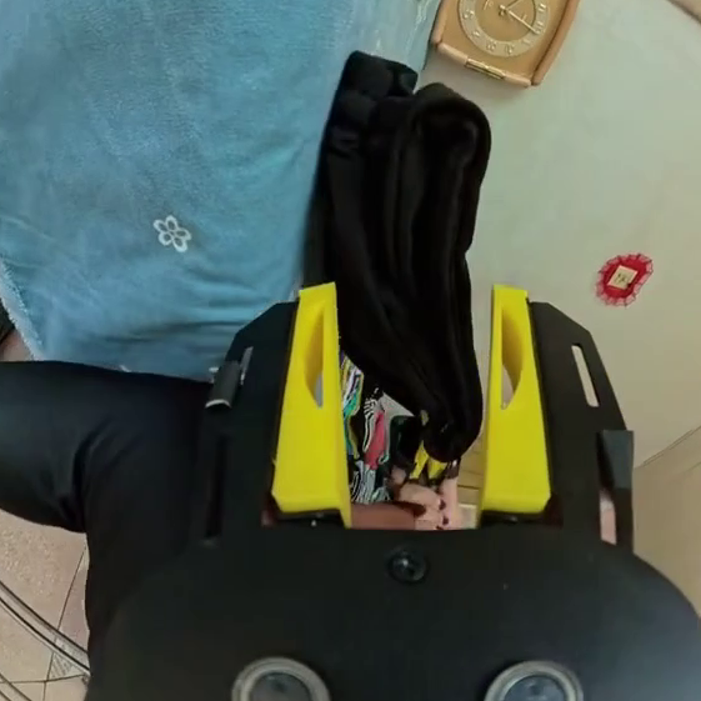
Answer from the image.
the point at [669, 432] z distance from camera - 192.3 cm
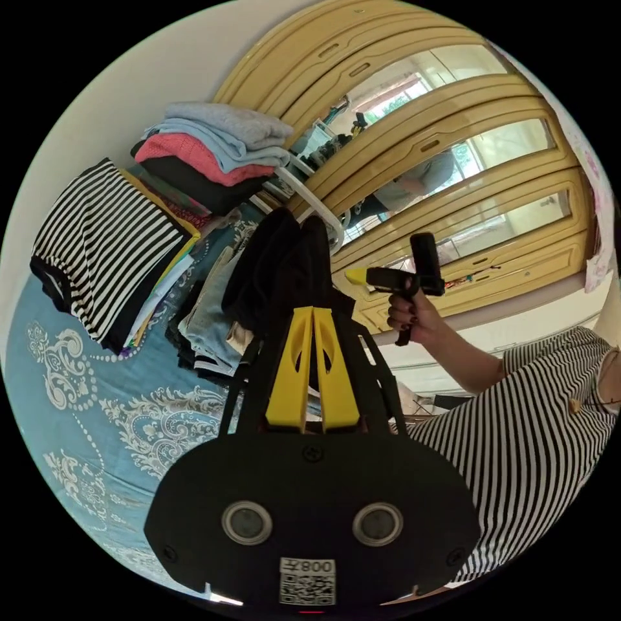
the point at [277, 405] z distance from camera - 6.7 cm
